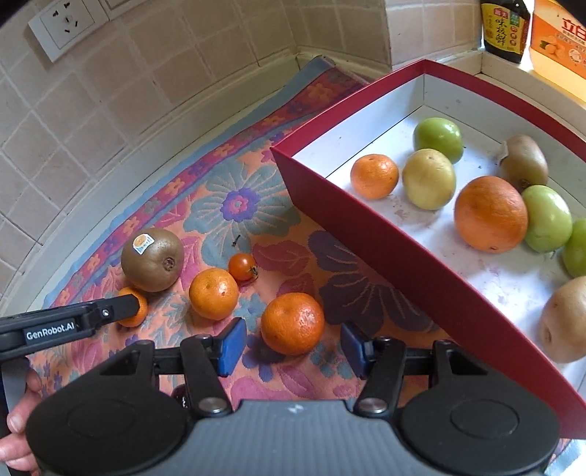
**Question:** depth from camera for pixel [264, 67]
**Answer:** 346mm.

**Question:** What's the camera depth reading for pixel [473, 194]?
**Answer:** 152mm.

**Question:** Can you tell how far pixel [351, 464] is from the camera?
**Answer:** 39mm.

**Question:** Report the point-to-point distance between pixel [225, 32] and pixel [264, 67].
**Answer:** 90mm.

